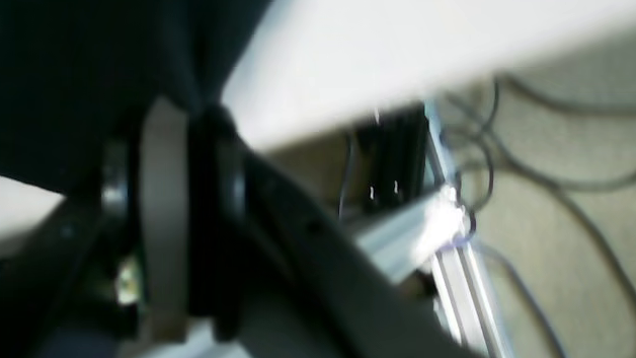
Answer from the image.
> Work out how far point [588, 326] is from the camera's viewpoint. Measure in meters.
0.78 m
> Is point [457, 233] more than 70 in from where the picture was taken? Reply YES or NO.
NO
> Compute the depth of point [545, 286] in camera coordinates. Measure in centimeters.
79 cm
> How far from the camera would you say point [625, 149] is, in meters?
0.74 m
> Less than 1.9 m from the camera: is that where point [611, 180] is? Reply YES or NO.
YES
